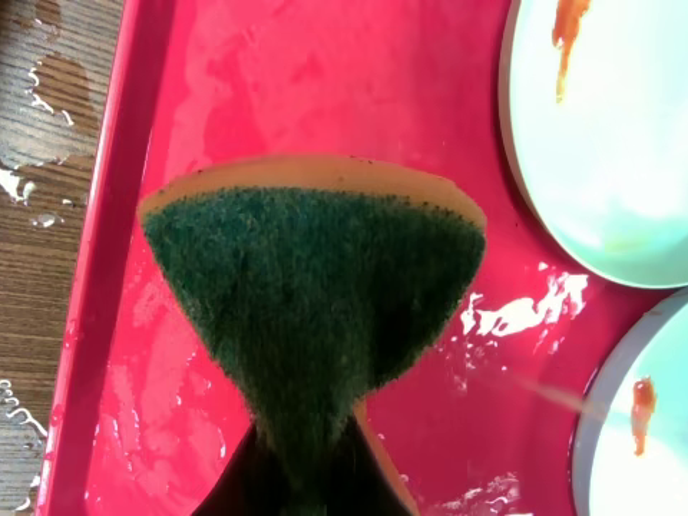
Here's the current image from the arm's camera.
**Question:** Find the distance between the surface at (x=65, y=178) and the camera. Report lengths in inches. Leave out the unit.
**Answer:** 5.9

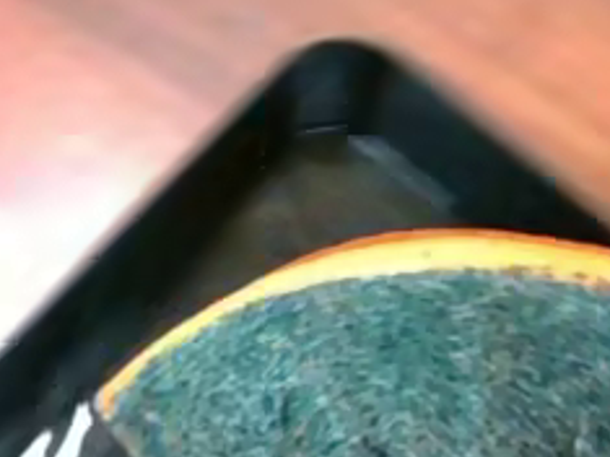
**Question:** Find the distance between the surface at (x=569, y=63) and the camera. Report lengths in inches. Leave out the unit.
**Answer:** 12.0

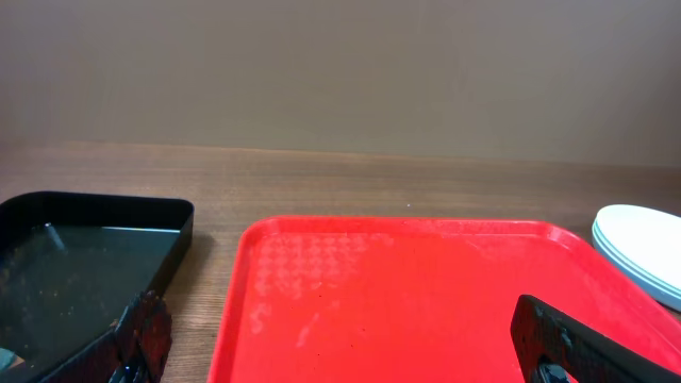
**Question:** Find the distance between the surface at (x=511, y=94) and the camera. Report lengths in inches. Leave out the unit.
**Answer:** 23.9

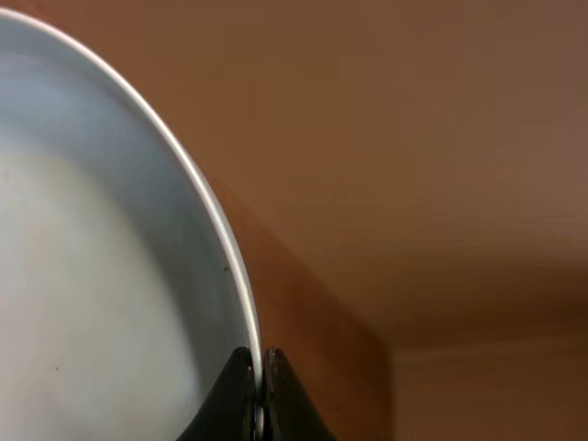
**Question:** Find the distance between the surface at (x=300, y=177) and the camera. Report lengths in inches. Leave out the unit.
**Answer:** 22.9

